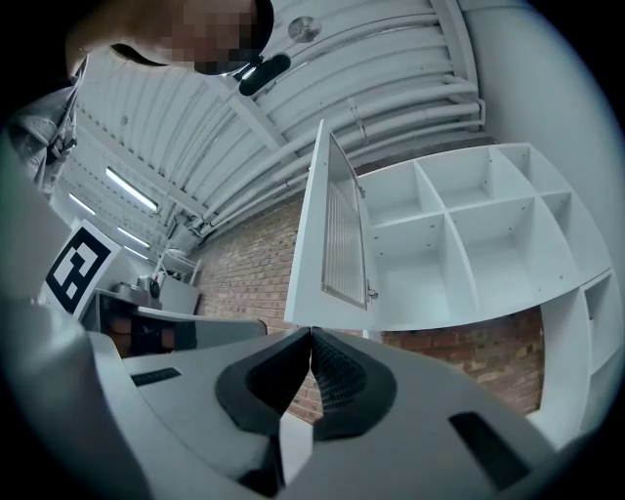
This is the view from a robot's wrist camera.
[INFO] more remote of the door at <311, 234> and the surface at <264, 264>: surface at <264, 264>
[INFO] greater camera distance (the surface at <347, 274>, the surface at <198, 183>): surface at <198, 183>
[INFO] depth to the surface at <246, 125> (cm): 117.2
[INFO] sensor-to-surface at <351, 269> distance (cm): 29.9
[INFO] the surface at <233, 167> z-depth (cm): 161.6
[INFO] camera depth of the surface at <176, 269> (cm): 213.2
